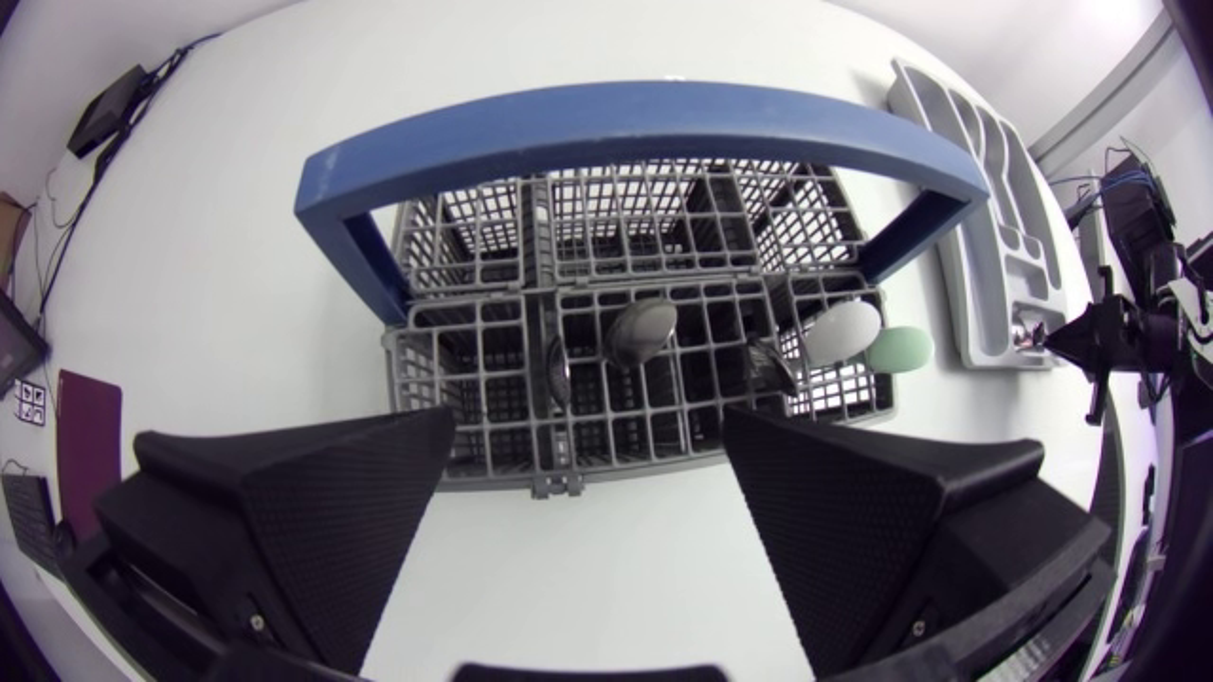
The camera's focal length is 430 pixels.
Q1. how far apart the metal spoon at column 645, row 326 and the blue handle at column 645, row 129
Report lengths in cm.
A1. approximately 7.6 cm

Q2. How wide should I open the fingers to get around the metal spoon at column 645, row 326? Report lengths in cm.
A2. approximately 2.0 cm

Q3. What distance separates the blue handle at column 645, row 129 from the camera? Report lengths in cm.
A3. approximately 7.4 cm

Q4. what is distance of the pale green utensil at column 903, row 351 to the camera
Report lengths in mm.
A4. approximately 149 mm

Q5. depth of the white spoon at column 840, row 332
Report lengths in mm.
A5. approximately 144 mm

